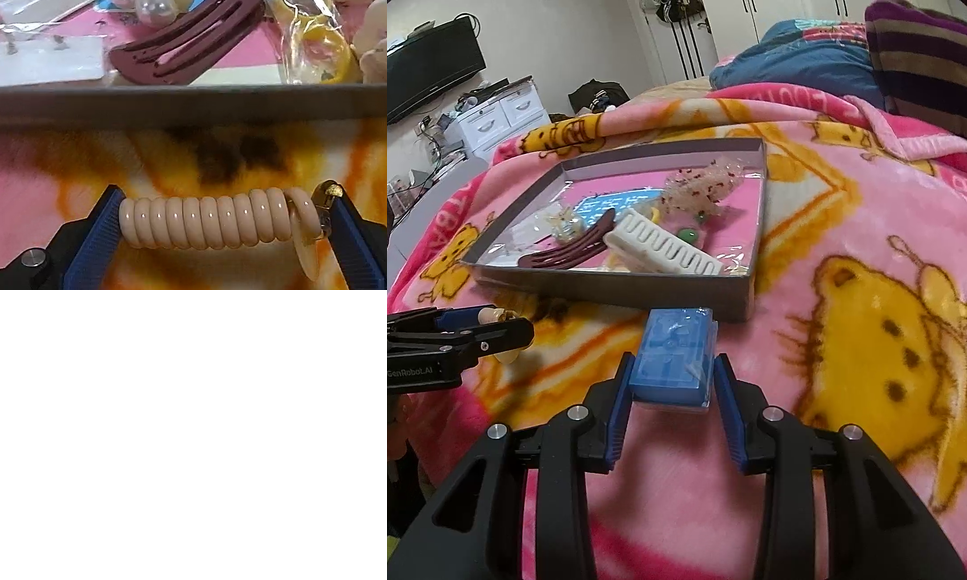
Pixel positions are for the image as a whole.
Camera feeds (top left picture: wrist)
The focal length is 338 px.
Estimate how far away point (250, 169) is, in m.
0.15
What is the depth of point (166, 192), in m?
0.14
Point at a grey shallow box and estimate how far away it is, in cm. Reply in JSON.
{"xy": [167, 103], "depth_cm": 12.5}
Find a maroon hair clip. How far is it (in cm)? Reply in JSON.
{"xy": [190, 31], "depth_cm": 17.0}
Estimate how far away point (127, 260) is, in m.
0.12
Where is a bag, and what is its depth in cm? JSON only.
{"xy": [319, 43], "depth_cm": 17.9}
